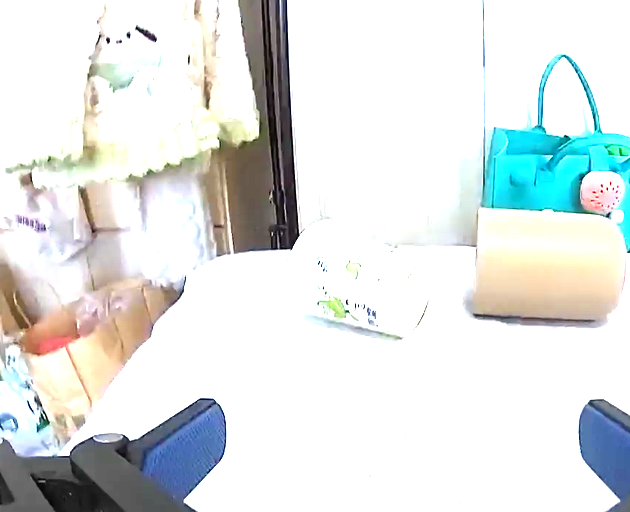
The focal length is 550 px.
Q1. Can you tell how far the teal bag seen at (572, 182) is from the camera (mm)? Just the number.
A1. 769

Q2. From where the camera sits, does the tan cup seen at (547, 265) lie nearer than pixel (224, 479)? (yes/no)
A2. No

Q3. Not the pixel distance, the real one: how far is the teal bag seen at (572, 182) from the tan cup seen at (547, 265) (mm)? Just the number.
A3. 513

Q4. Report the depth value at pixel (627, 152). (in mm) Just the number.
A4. 765

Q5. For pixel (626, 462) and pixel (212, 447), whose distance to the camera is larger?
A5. pixel (212, 447)

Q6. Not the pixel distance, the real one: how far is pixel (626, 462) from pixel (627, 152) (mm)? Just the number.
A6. 820

